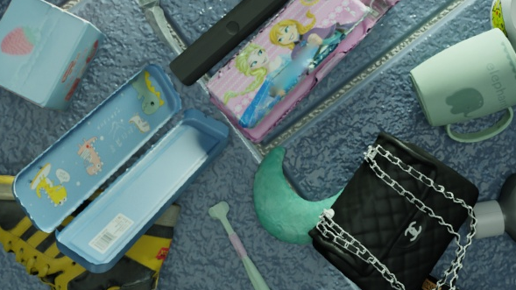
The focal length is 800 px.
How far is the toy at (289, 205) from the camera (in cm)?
83.4
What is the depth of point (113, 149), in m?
0.75
